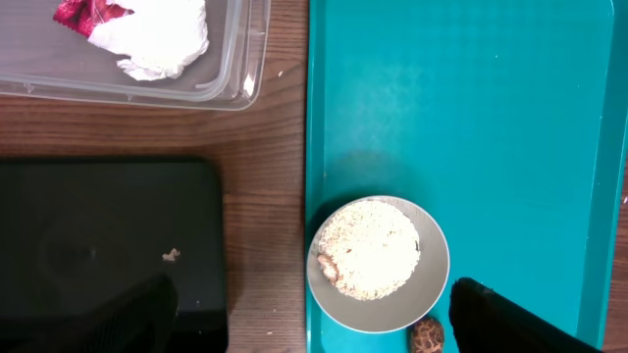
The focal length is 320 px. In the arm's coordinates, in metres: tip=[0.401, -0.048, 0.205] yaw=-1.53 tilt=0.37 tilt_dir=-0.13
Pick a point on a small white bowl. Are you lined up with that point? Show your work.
Small white bowl: at (378, 264)
Where the gripper would land: (300, 192)
Gap right in the image ≈ 0.072 m
Gap up in the image ≈ -0.065 m
Image right, in the arm's axes = (cos(yaw), sin(yaw)) = (cos(-1.53), sin(-1.53)) = (0.041, -0.999)
Image up, in the arm's axes = (-sin(yaw), cos(yaw)) = (0.999, 0.041)
Move = gap right · image right + gap up · image up = 0.072 · (0.041, -0.999) + (-0.065) · (0.999, 0.041) = (-0.062, -0.075) m
Target = tip + move = (0.401, -0.048) + (-0.062, -0.075) = (0.339, -0.123) m
Length of the move = √((-0.062)² + (-0.075)²) = 0.097 m
Lined up (within 0.02 m)? 0.097 ≥ 0.02, so no
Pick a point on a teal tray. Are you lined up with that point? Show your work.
Teal tray: at (471, 117)
Where the gripper would land: (300, 192)
Gap right in the image ≈ 0.162 m
Gap up in the image ≈ 0.072 m
Image right, in the arm's axes = (cos(yaw), sin(yaw)) = (cos(-1.53), sin(-1.53)) = (0.041, -0.999)
Image up, in the arm's axes = (-sin(yaw), cos(yaw)) = (0.999, 0.041)
Move = gap right · image right + gap up · image up = 0.162 · (0.041, -0.999) + 0.072 · (0.999, 0.041) = (0.079, -0.159) m
Target = tip + move = (0.401, -0.048) + (0.079, -0.159) = (0.480, -0.207) m
Length of the move = √(0.079² + (-0.159)²) = 0.178 m
Lined up (within 0.02 m)? 0.178 ≥ 0.02, so no
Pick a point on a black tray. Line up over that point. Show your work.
Black tray: at (98, 244)
Where the gripper would land: (300, 192)
Gap right in the image ≈ -0.187 m
Gap up in the image ≈ -0.049 m
Image right, in the arm's axes = (cos(yaw), sin(yaw)) = (cos(-1.53), sin(-1.53)) = (0.041, -0.999)
Image up, in the arm's axes = (-sin(yaw), cos(yaw)) = (0.999, 0.041)
Move = gap right · image right + gap up · image up = -0.187 · (0.041, -0.999) + (-0.049) · (0.999, 0.041) = (-0.057, 0.185) m
Target = tip + move = (0.401, -0.048) + (-0.057, 0.185) = (0.344, 0.137) m
Length of the move = √((-0.057)² + 0.185²) = 0.194 m
Lined up before the move (within 0.02 m)? 0.194 ≥ 0.02, so no
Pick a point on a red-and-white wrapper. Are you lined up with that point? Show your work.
Red-and-white wrapper: at (137, 24)
Where the gripper would land: (300, 192)
Gap right in the image ≈ -0.121 m
Gap up in the image ≈ 0.132 m
Image right, in the arm's axes = (cos(yaw), sin(yaw)) = (cos(-1.53), sin(-1.53)) = (0.041, -0.999)
Image up, in the arm's axes = (-sin(yaw), cos(yaw)) = (0.999, 0.041)
Move = gap right · image right + gap up · image up = -0.121 · (0.041, -0.999) + 0.132 · (0.999, 0.041) = (0.127, 0.126) m
Target = tip + move = (0.401, -0.048) + (0.127, 0.126) = (0.528, 0.078) m
Length of the move = √(0.127² + 0.126²) = 0.179 m
Lined up (within 0.02 m)? 0.179 ≥ 0.02, so no
